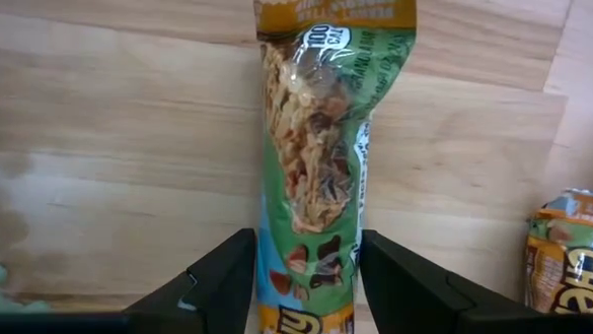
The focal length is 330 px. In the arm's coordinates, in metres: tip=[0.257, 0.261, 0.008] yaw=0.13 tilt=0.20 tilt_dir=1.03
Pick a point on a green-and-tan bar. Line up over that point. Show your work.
Green-and-tan bar: at (320, 183)
Where the gripper would land: (306, 243)
Error right in the image ≈ -0.002 m
Error up in the image ≈ 0.025 m
Image right, in the arm's axes = (cos(yaw), sin(yaw)) = (cos(0.13), sin(0.13)) = (0.992, 0.130)
Image up, in the arm's axes = (-sin(yaw), cos(yaw)) = (-0.130, 0.992)
Move = error right × image right + error up × image up = -0.002 × (0.992, 0.130) + 0.025 × (-0.130, 0.992) = (-0.005, 0.025) m
Target = tip + move = (0.257, 0.261) + (-0.005, 0.025) = (0.252, 0.286) m
Length of the move = √((-0.005)² + 0.025²) = 0.025 m
Lined up before the move (within 0.02 m)? 0.025 ≥ 0.02, so no
